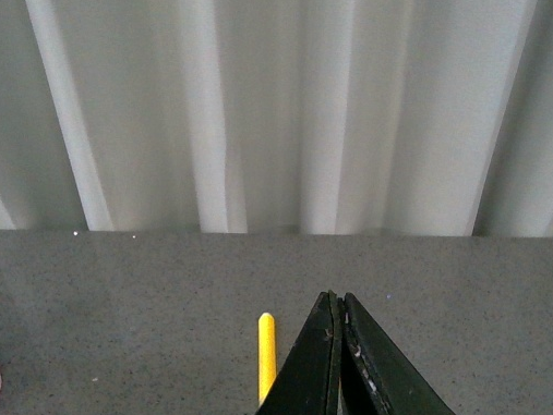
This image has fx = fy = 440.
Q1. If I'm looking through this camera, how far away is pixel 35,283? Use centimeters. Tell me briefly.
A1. The estimated depth of pixel 35,283 from the camera is 50.7 cm.

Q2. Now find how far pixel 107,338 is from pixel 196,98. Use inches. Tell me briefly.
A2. Measured in 3D, the distance from pixel 196,98 to pixel 107,338 is 10.8 in.

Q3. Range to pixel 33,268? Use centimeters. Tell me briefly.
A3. In camera coordinates, pixel 33,268 has a depth of 52.9 cm.

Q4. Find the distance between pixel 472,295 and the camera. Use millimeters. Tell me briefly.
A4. From the lens, pixel 472,295 is about 474 mm away.

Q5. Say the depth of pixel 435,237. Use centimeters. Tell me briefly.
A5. The camera sees pixel 435,237 at a depth of 57.3 cm.

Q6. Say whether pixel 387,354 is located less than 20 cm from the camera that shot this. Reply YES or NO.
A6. YES

